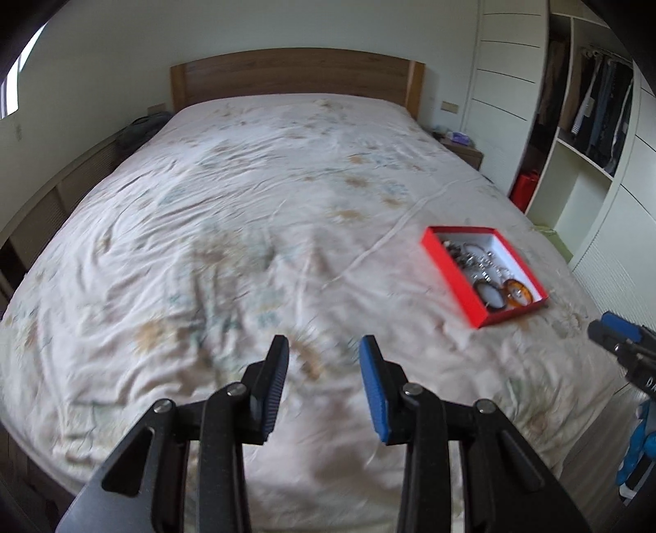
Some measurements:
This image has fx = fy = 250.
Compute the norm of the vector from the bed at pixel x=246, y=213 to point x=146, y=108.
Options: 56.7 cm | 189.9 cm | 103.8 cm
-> 189.9 cm
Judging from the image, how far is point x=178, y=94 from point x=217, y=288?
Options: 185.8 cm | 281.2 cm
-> 185.8 cm
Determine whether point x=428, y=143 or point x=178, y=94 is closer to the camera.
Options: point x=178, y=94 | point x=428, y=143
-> point x=428, y=143
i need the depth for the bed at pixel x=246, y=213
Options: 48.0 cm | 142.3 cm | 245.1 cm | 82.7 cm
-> 48.0 cm
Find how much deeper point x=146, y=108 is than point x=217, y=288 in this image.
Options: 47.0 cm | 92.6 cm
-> 92.6 cm
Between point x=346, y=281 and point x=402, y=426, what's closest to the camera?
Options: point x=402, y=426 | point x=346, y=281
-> point x=402, y=426
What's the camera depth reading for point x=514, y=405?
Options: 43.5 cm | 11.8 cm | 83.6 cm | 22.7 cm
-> 22.7 cm
